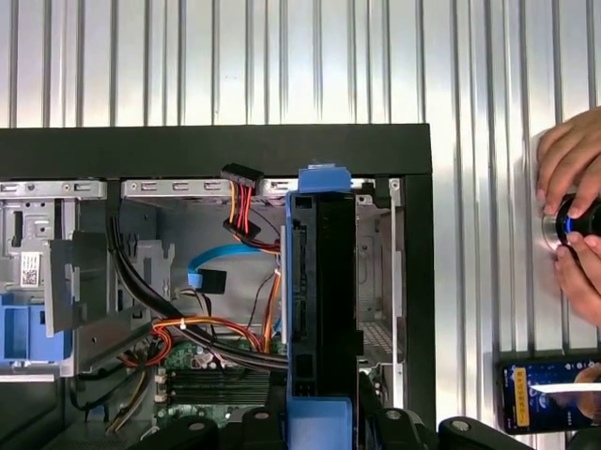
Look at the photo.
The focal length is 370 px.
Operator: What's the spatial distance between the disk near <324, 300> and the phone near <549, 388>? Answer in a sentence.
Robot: The disk near <324, 300> and the phone near <549, 388> sit about 40.8 cm from each other.
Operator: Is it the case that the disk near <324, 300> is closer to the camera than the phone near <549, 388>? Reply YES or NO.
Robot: YES
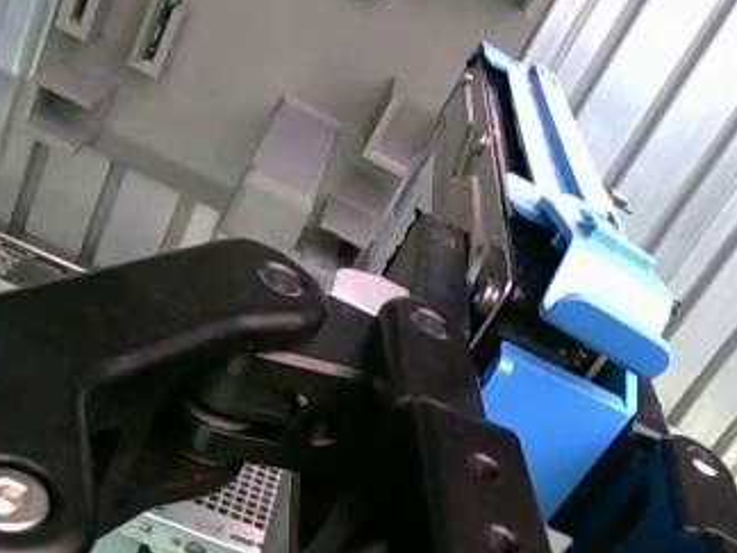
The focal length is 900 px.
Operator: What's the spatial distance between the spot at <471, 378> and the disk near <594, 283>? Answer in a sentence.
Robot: The spot at <471, 378> and the disk near <594, 283> sit about 3.6 cm from each other.
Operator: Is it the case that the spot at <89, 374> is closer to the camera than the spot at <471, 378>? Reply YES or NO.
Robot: YES
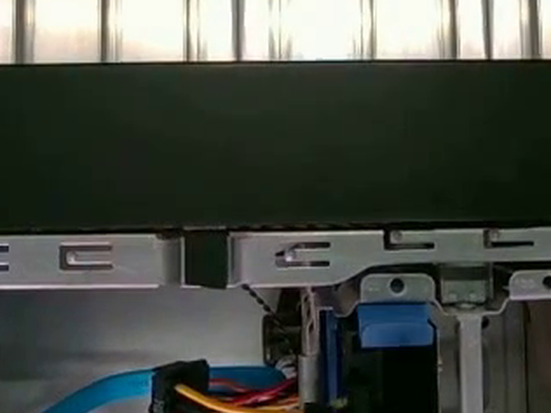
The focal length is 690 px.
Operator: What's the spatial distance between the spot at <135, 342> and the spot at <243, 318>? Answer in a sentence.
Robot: The spot at <135, 342> and the spot at <243, 318> sit about 5.0 cm from each other.
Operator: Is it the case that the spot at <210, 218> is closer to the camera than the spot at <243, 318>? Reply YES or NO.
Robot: YES
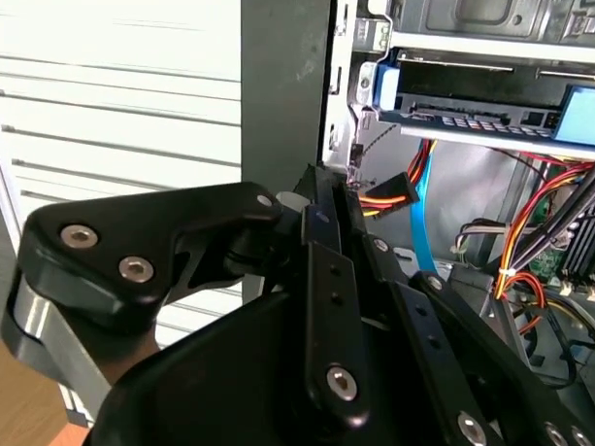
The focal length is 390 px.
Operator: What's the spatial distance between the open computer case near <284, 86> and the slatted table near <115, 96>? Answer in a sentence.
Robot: The open computer case near <284, 86> and the slatted table near <115, 96> sit about 29.1 cm from each other.
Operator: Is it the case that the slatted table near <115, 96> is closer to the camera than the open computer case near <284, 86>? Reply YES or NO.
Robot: NO
